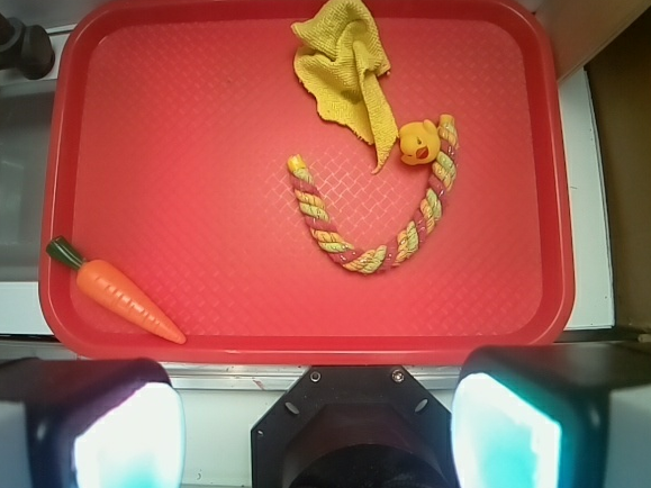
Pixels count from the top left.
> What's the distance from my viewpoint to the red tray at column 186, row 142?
12.0 in.
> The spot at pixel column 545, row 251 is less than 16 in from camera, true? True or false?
True.
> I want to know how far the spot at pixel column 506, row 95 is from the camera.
12.4 in.
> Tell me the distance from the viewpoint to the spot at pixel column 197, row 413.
11.1 in.
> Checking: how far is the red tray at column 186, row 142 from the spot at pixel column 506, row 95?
10.8 in.
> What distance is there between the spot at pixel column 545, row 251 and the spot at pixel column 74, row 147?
15.8 in.
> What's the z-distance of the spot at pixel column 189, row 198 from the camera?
11.7 in.
